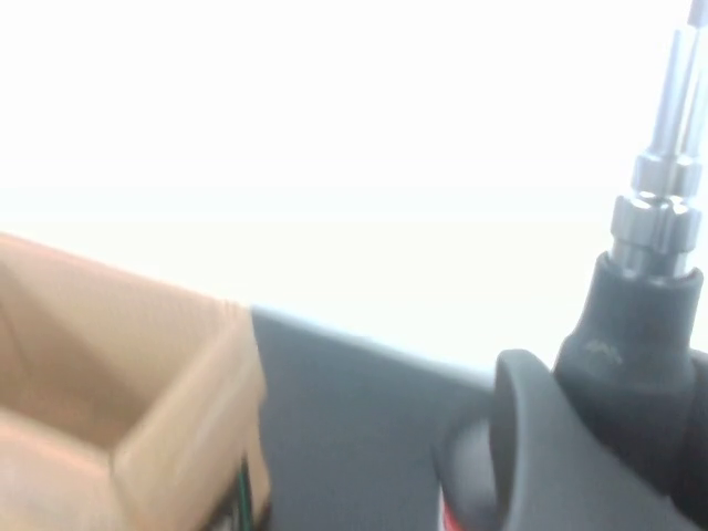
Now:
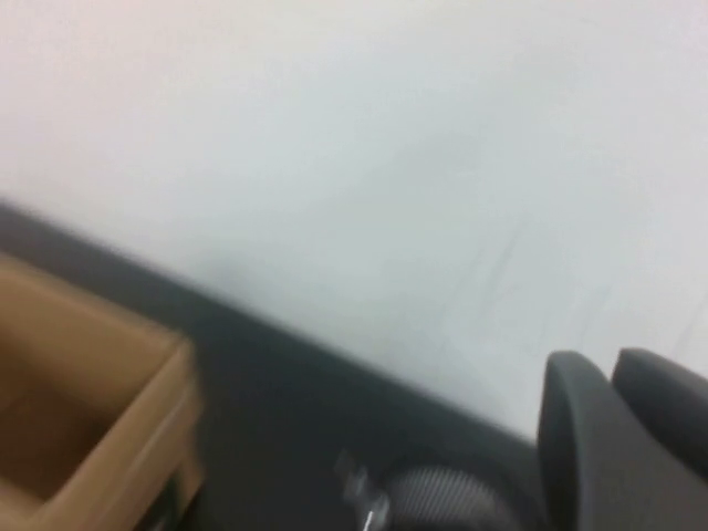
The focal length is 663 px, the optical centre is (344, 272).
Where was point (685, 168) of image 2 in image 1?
out of view
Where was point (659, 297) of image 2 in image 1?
out of view
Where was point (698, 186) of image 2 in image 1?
out of view
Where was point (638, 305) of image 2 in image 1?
out of view
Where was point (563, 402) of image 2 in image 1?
on the gripper
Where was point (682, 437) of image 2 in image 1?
on the gripper
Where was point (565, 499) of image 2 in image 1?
on the gripper
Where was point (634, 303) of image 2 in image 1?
out of view
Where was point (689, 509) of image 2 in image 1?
on the gripper
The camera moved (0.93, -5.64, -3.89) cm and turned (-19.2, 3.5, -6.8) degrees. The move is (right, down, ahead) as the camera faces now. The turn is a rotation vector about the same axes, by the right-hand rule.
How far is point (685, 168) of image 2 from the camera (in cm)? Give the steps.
Same point in image 1: out of view, so can't triangulate
Estimated depth ≈ 37.5 cm
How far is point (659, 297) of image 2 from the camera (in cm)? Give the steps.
Same point in image 1: out of view, so can't triangulate
Estimated depth ≈ 42.4 cm
